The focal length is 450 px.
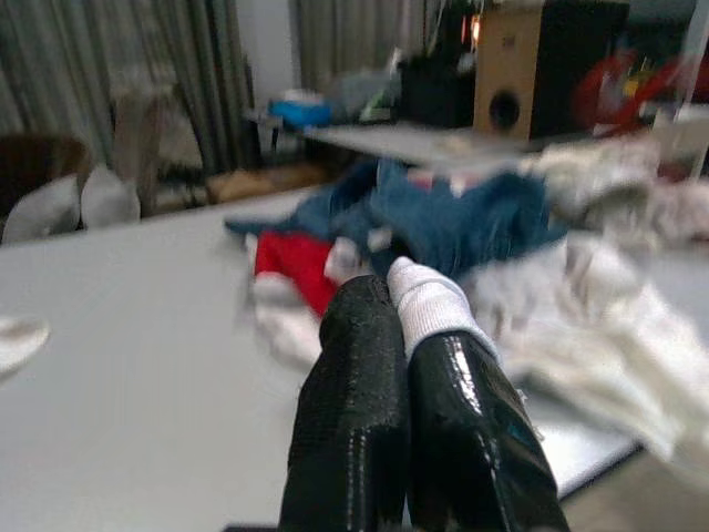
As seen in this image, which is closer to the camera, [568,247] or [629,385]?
[629,385]

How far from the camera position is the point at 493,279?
380 mm

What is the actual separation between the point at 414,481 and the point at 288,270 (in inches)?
14.59

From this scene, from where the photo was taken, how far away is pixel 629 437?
293mm

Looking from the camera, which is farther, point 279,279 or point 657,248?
point 657,248

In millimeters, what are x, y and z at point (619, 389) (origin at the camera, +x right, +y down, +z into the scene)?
(182, 84, 308)

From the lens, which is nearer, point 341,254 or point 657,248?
point 341,254

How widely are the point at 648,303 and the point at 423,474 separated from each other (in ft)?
1.285

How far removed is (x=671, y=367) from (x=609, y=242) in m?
0.274

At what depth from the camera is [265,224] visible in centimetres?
57.7

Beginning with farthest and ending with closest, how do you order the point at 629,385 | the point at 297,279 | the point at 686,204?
the point at 686,204 → the point at 297,279 → the point at 629,385

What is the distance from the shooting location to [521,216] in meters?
0.378

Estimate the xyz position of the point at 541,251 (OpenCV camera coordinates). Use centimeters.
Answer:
(18.1, -1.6, 44.1)

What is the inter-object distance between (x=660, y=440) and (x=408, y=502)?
0.976 ft

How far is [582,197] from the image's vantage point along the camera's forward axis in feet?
1.676

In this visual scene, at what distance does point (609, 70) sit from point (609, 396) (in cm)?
108.8

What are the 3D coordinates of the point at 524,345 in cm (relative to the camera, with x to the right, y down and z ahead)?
(13.2, 6.1, 35.2)

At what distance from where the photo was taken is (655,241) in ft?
1.763

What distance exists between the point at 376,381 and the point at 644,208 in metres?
0.543

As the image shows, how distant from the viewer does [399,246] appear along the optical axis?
352mm

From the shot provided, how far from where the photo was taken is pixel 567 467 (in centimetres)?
27.6

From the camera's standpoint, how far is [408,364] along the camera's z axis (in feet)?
0.225

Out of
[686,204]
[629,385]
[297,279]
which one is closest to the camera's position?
[629,385]
